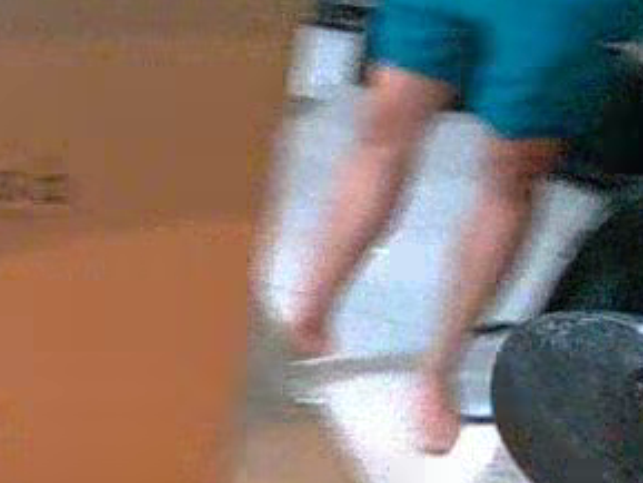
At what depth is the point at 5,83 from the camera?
336 millimetres

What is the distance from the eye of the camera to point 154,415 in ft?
1.375

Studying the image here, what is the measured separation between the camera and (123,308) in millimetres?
389

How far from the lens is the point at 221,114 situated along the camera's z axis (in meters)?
0.364

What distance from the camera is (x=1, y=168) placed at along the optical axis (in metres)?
0.349

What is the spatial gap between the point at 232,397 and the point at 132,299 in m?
0.075

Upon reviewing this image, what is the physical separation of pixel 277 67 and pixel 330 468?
26.0cm

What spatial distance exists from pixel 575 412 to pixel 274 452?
452mm

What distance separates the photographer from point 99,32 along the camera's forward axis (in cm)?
33.7

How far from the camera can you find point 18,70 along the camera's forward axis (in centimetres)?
33.5

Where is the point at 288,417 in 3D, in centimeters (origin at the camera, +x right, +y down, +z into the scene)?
(-2.2, 11.1, 56.6)

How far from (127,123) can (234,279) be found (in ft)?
0.281

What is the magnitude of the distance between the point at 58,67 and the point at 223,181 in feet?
0.267

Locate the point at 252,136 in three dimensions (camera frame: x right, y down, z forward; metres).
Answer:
(-0.029, -0.042, 0.372)

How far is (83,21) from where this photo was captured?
0.334 m

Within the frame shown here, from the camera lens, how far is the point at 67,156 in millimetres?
353

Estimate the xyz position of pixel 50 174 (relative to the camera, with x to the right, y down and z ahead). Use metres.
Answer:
(-0.109, -0.027, 0.355)

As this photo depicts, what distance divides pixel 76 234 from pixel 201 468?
0.144 meters
